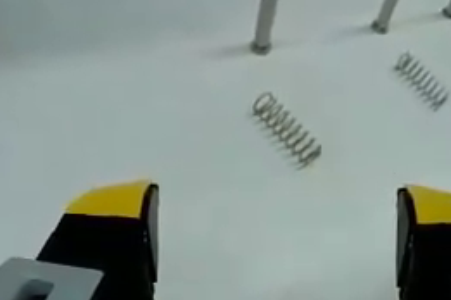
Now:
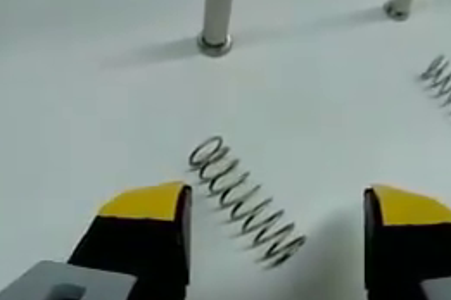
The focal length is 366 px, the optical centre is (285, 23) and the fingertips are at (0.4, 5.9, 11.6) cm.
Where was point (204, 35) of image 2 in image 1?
[256, 41]
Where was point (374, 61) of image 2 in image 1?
[363, 59]
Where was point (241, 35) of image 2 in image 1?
[276, 42]
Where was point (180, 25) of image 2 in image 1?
[230, 36]
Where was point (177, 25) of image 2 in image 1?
[227, 36]
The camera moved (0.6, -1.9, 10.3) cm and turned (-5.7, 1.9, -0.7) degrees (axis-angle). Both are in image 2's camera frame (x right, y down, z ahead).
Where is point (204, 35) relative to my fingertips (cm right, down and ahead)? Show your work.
Match in image 1: (256, 41)
Lens distortion: small
Corrected for the turn = (256, 41) rotated by (5.7, -1.9, 0.7) degrees = (244, 4)
Parallax in x = 244 - 204 = 40 px
Pixels from centre = 244 - 285 = -41 px
Depth = (focal length · move right - pixels from centre · move ahead) / parallax = (366 · 0.6 - (-41) · 10.3) / 40 = (219.6 - (-422.3)) / 40 = 641.9 / 40 = 16.0 cm
Right of the camera = (x - centre x) · depth / focal length = (204 - 285) · 16.0 / 366 = -3.5 cm
Down from the camera = (y - centre y) · depth / focal length = (35 - 23) · 16.0 / 366 = 0.5 cm
From the fingertips = (right, down, depth) - fingertips = (-3.5, 0.5, 16.0) - (0.4, 5.9, 11.6) = (-3.9, -5.4, 4.4) cm
Is that point where the fingertips would close? no
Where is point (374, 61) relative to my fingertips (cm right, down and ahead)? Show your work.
Match in image 1: (363, 59)
Lens distortion: small
Corrected for the turn = (363, 59) rotated by (5.7, -1.9, 0.7) degrees = (350, 23)
Parallax in y = 23 - 61 = -38 px
Pixels from centre = 23 - 23 = 0 px
Depth = (focal length · move down - pixels from centre · move ahead) / parallax = (366 · (-1.9) - 0 · 10.3) / (-38) = (-695.4 - 0) / (-38) = -695.4 / (-38) = 18.3 cm
Right of the camera = (x - centre x) · depth / focal length = (374 - 285) · 18.3 / 366 = 4.5 cm
Down from the camera = (y - centre y) · depth / focal length = (61 - 23) · 18.3 / 366 = 1.9 cm
From the fingertips = (right, down, depth) - fingertips = (4.5, 1.9, 18.3) - (0.4, 5.9, 11.6) = (4.1, -4.0, 6.7) cm
Is that point where the fingertips would close? no
